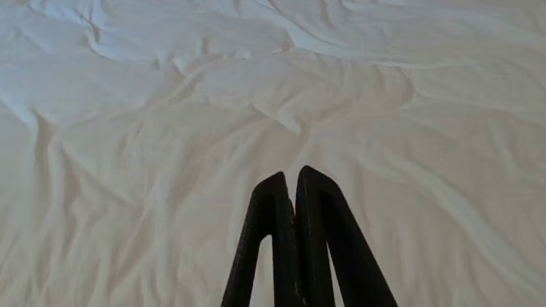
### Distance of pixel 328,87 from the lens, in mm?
692 millimetres

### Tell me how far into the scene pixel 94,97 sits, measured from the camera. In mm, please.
663 millimetres

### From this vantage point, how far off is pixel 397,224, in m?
0.493 metres

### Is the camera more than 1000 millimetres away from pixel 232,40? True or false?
false

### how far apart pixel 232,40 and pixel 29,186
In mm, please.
388 millimetres

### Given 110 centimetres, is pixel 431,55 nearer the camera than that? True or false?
true

